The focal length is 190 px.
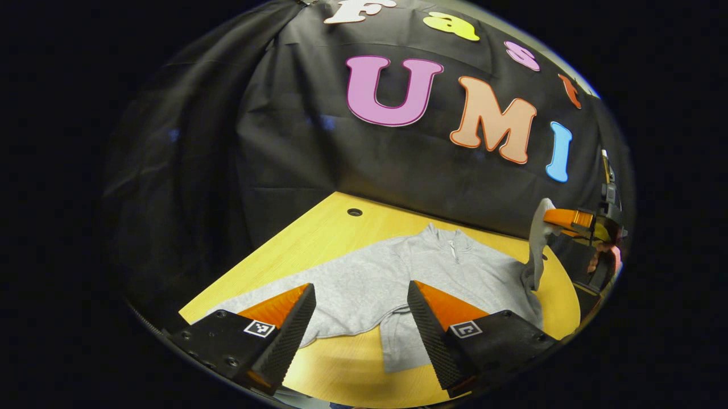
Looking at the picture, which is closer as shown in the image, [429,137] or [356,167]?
[429,137]

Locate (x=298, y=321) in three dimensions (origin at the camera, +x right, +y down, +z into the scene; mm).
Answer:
(-42, 84, 92)

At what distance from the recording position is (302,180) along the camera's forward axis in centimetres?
68.1

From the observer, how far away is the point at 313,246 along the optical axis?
1.370 ft

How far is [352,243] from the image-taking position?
44.9 centimetres

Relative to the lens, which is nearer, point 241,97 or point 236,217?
point 241,97

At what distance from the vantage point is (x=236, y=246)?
65.0 centimetres

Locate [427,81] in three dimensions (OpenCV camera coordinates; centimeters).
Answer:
(20.7, -46.7, 42.4)

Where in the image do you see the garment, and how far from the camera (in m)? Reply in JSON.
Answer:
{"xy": [398, 279], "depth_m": 0.347}

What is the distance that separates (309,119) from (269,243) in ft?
1.667

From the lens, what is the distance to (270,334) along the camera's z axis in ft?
0.196

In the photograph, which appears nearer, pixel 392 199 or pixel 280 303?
pixel 280 303

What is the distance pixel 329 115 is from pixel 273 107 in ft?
0.728

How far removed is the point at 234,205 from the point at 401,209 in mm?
678

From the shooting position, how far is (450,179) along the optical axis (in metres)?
0.575

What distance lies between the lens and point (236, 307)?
20.9cm

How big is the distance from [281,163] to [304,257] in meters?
0.445

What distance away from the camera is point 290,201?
70.3cm
